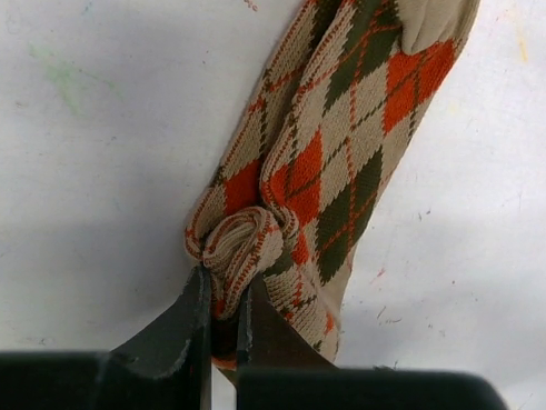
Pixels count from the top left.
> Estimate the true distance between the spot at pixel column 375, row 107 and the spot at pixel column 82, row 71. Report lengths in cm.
It's about 11.0 centimeters.
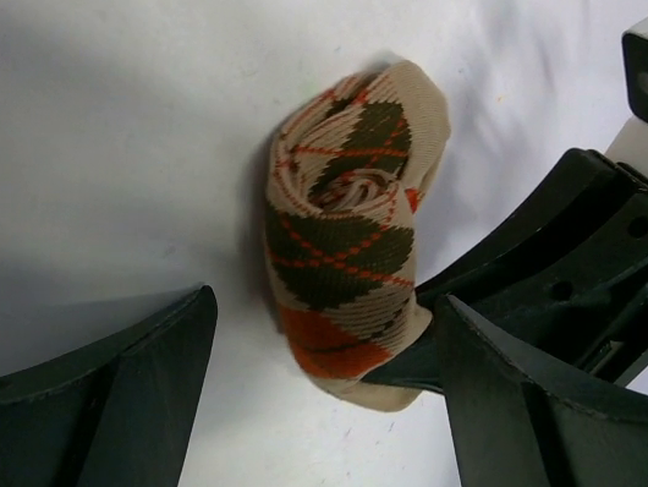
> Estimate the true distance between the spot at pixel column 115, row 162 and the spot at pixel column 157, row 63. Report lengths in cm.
It's about 2.6 centimeters.
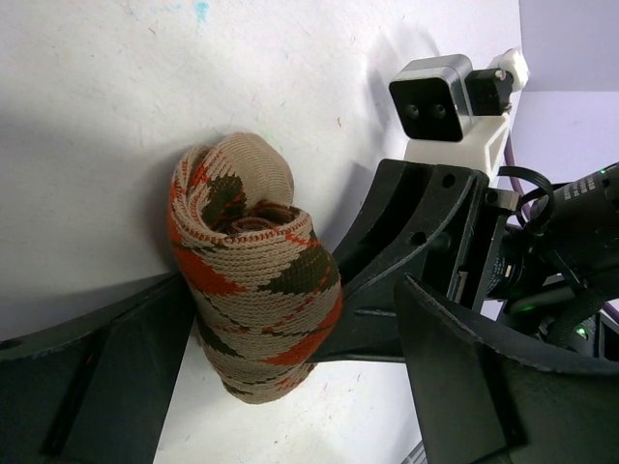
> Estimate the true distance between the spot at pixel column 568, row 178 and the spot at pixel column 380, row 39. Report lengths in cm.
It's about 63.9 centimeters.
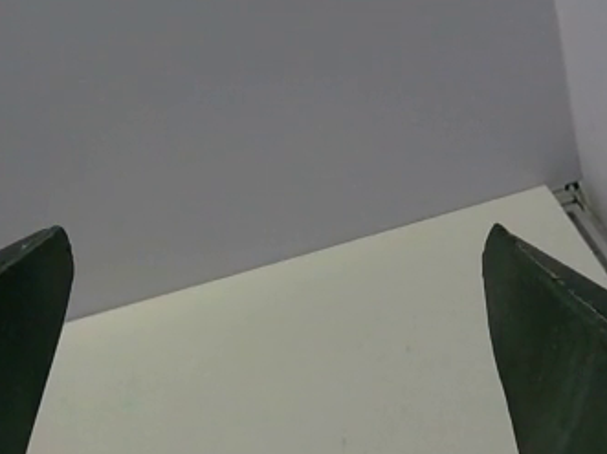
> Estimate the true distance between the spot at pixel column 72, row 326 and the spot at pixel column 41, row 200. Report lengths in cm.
It's about 17.1 centimeters.
